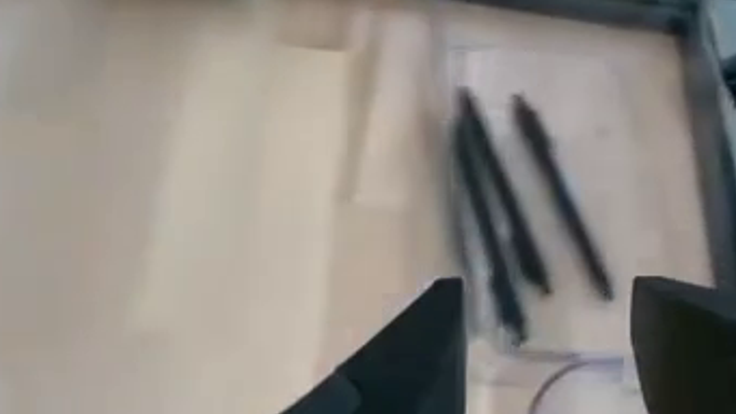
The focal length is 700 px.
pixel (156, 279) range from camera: 0.392 meters
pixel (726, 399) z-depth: 0.072 meters
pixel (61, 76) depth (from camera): 0.439 meters
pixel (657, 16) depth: 0.493 meters
